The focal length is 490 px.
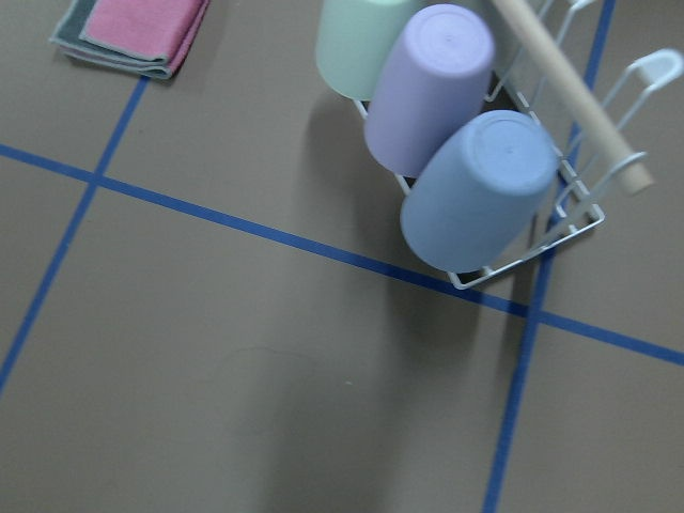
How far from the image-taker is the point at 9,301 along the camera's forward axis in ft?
1.405

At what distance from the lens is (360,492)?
368 mm

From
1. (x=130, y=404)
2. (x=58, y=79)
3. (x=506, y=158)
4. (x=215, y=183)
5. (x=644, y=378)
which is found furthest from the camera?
(x=58, y=79)

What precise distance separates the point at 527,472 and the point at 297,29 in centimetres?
42.6

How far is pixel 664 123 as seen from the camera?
41.0 centimetres

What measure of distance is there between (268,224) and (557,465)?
0.955 ft

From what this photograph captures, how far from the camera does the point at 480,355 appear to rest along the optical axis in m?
0.382

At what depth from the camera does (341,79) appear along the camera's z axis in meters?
0.365

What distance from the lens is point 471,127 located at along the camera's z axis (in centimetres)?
26.7

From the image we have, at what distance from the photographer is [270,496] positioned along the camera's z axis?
1.224 feet

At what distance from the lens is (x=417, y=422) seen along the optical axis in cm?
37.5

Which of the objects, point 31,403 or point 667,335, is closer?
point 667,335

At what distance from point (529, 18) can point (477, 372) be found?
246 mm

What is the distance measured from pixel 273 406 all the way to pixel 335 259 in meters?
0.128

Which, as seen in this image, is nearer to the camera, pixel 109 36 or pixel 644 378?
pixel 644 378

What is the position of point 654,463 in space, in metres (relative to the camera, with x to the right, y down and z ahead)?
(0.226, 0.151, 0.354)

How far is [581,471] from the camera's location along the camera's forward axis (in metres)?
0.357

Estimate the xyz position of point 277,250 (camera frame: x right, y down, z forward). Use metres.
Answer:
(-0.055, -0.004, 0.417)

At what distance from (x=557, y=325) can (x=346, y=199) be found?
19.6cm

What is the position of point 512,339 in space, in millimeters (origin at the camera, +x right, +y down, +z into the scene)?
(132, 66, 383)

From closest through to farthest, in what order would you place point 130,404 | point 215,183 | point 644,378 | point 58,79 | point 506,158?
1. point 506,158
2. point 644,378
3. point 130,404
4. point 215,183
5. point 58,79

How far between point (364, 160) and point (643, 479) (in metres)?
0.322

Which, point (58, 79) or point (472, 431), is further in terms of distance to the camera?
point (58, 79)
